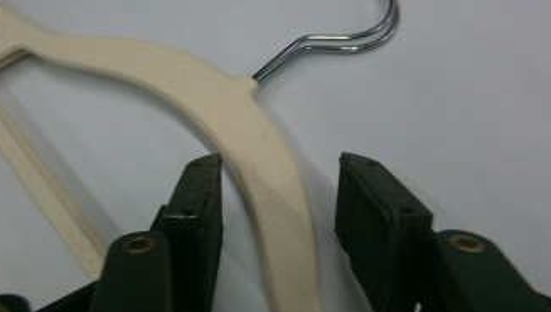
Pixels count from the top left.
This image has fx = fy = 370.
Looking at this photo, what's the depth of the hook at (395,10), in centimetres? The hook at (395,10) sits about 15 centimetres away.
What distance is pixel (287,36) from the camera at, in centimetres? Estimated at 14 centimetres.
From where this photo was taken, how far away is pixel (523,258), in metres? 0.11 metres from the camera.
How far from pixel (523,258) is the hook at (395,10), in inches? 4 inches or so.
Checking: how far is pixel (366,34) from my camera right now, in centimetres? It's 15 centimetres away.
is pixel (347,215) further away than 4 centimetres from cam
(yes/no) yes
